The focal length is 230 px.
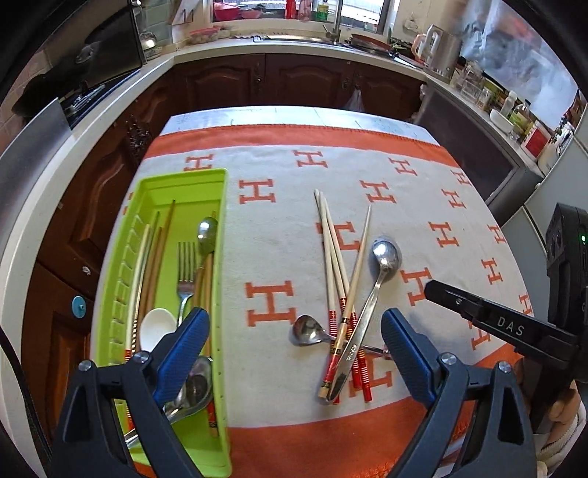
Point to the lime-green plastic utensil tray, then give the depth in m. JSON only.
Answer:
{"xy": [217, 279], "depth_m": 0.177}

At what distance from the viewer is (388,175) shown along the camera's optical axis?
336mm

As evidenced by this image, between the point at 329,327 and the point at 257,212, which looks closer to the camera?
the point at 329,327

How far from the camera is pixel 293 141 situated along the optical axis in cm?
35.6

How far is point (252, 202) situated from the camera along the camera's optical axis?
277mm

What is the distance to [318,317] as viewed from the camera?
0.211m

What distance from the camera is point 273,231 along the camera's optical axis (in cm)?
25.6

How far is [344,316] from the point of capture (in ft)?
0.679

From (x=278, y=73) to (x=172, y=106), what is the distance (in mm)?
423

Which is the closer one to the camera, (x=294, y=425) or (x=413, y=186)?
(x=294, y=425)

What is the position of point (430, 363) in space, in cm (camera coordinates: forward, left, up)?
(6.6, -5.2, -4.3)

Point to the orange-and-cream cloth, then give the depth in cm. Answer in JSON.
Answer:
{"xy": [423, 206], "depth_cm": 30.9}

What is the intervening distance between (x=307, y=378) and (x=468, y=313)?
14.5 cm

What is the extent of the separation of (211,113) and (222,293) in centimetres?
41.1

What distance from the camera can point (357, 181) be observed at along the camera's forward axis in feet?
1.041

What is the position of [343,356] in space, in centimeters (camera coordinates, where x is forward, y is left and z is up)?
(18.5, -4.6, -9.6)

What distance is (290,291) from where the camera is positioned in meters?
0.222

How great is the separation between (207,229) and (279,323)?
0.122m

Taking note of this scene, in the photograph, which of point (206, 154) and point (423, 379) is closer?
point (423, 379)
